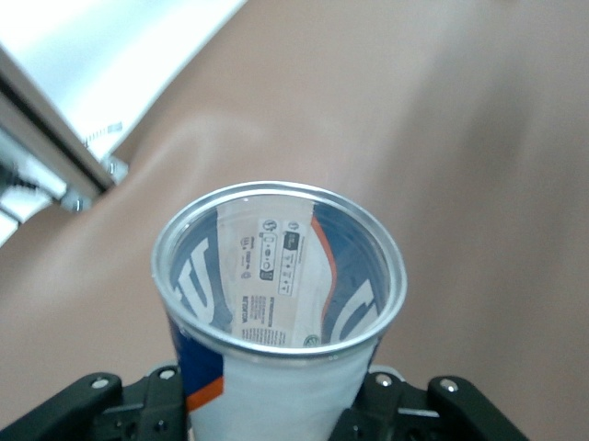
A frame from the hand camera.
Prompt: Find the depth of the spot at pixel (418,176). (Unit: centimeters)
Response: roughly 46.8 cm

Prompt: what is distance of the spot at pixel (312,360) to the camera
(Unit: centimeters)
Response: roughly 9.0 cm

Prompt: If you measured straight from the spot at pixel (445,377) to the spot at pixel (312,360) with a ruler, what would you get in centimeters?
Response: roughly 5.1 cm

